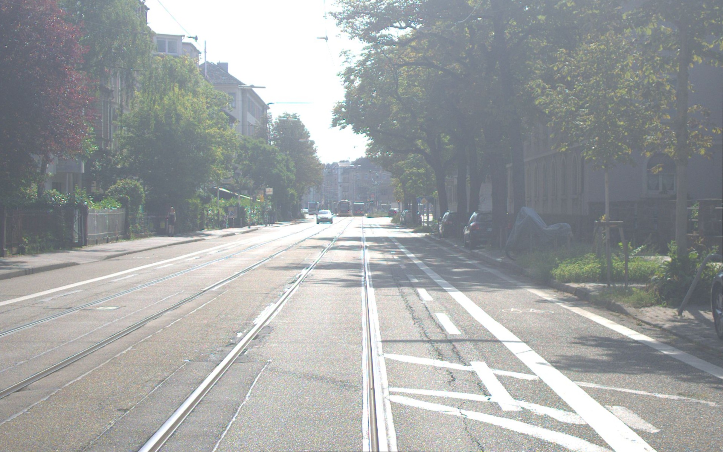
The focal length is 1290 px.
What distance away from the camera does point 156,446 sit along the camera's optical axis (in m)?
8.46

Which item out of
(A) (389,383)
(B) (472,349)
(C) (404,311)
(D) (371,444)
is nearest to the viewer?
(D) (371,444)

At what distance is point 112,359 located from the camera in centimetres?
1316

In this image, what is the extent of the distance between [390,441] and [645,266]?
710 inches

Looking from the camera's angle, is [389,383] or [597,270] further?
[597,270]

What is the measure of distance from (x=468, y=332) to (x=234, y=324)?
320cm

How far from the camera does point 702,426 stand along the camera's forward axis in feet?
30.7

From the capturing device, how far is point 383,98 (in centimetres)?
6434

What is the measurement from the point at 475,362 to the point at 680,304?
789cm

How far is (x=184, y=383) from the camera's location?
37.6 ft

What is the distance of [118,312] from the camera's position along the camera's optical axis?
19266mm

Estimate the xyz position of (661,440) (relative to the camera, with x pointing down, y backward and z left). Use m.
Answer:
(1.48, -8.76, -2.05)

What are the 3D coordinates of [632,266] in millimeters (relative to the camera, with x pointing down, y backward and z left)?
(899, -25829, -5474)

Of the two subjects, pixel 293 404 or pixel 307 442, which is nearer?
pixel 307 442

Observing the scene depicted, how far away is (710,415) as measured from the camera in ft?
32.2

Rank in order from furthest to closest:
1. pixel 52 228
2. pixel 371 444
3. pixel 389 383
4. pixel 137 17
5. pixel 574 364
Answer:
pixel 137 17 > pixel 52 228 > pixel 574 364 > pixel 389 383 > pixel 371 444

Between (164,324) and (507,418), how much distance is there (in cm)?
861

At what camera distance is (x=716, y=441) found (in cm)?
860

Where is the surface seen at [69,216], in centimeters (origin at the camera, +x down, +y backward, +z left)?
(-20, -4620, 1036)

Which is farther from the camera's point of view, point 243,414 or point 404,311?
point 404,311

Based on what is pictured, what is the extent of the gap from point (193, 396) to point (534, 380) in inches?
122

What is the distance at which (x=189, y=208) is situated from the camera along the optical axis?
3028 inches

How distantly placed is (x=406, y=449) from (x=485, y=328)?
867cm
